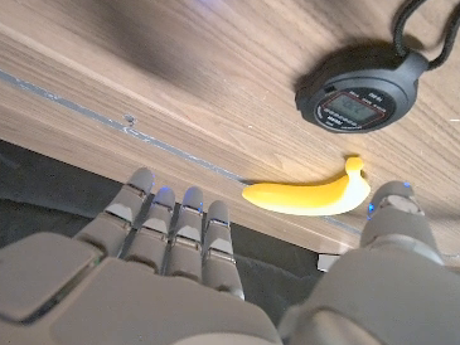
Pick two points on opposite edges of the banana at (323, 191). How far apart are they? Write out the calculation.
Physical size ≈ 12.9 cm
Edges: (263, 208), (365, 180)
Apparent size = √((365 − 263)² + (208 − 180)²) = 106 px
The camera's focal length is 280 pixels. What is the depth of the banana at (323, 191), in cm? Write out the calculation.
Depth = focal length × physical size / apparent size = 280 × 12.9 / 106 = 34.1 cm
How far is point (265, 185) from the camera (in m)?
0.375
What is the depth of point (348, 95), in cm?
16.6
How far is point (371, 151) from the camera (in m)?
0.255
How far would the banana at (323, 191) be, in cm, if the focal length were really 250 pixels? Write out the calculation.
Depth = focal length × physical size / apparent size = 250 × 12.9 / 106 = 30.4 cm
